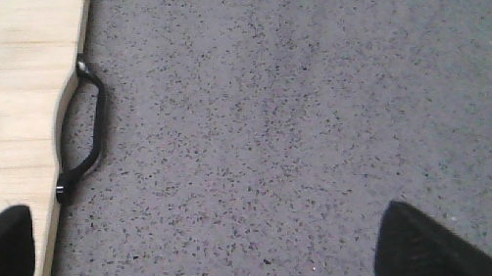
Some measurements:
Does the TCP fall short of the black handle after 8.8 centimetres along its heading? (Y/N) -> Y
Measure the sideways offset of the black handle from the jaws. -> left by 8.4 centimetres
